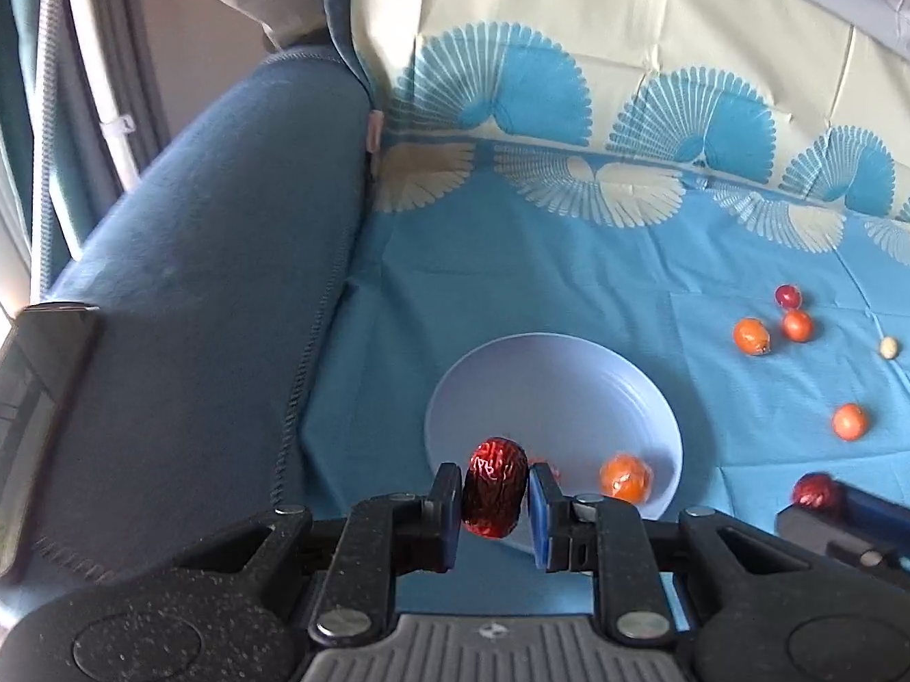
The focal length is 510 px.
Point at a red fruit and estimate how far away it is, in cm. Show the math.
Location: (494, 492)
Edge pixels: (482, 535), (506, 439)
Size in the image = √((506 − 482)² + (535 − 439)²) = 99 px
Actual size ≈ 2.9 cm
Distance = focal length × actual size ÷ size in the image = 510 × 2.9 ÷ 99 = 14.9 cm
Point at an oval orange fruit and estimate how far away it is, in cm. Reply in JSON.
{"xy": [752, 338], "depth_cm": 47.3}
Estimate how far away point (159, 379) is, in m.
0.229
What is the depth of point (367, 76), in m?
0.571
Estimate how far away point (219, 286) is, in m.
0.289
